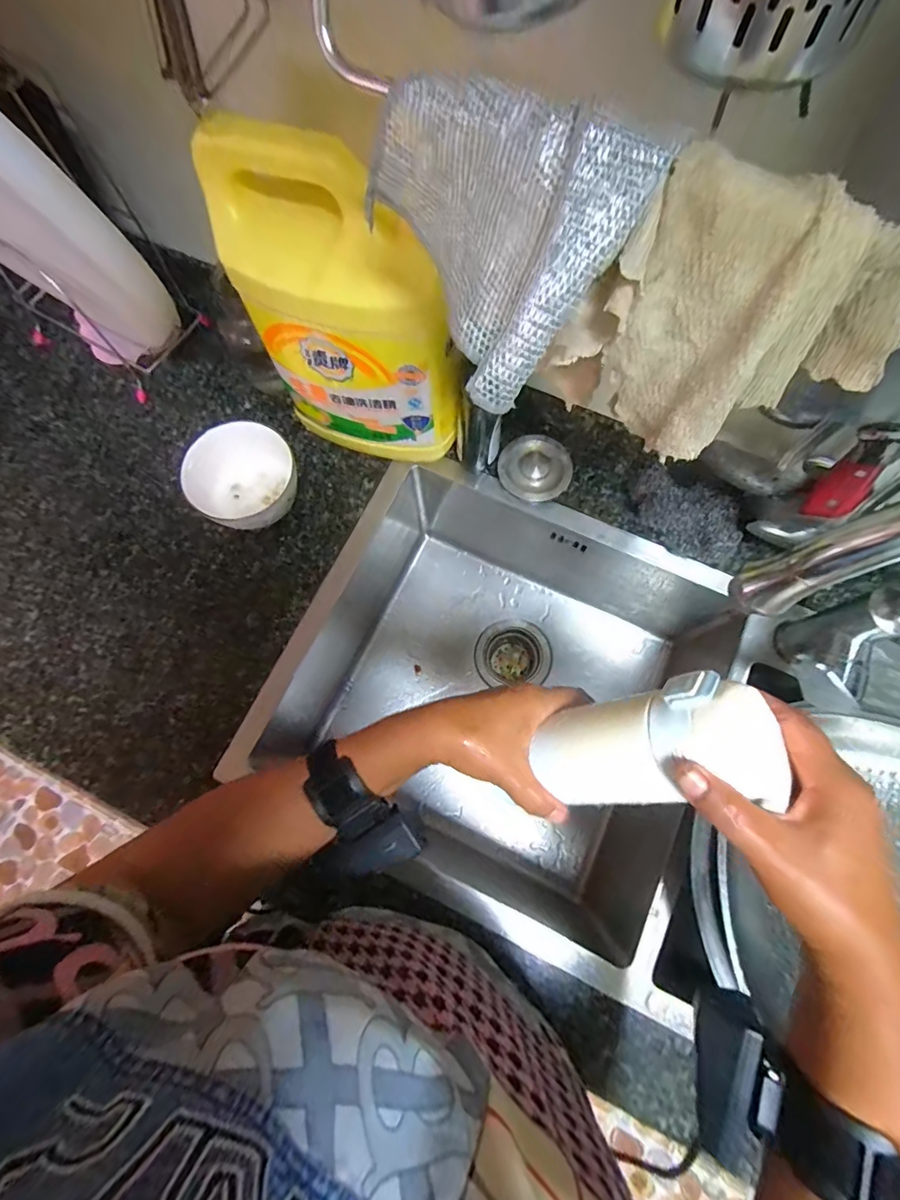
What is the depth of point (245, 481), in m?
0.535
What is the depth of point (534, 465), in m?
0.579
